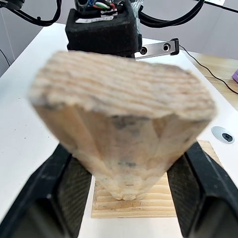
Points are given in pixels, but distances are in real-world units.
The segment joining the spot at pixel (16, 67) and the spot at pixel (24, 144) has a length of 0.291 meters.
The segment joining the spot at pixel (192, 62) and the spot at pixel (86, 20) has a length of 0.720 meters.
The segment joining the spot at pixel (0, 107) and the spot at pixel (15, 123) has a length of 0.067 meters.
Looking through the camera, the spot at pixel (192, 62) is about 0.703 meters away.
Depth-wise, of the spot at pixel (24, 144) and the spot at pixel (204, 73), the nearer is the spot at pixel (24, 144).
